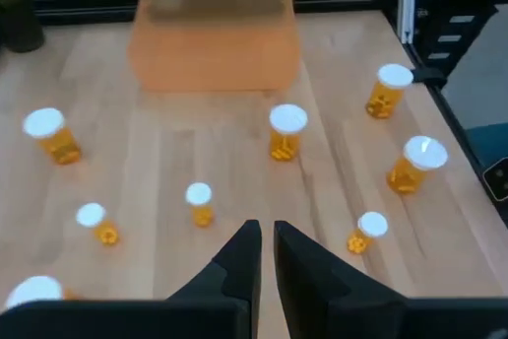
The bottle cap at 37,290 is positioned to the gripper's left.
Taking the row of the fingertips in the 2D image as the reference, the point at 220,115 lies above it.
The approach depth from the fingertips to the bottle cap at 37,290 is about 12.9 cm.
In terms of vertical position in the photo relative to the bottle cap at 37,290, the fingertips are further up.
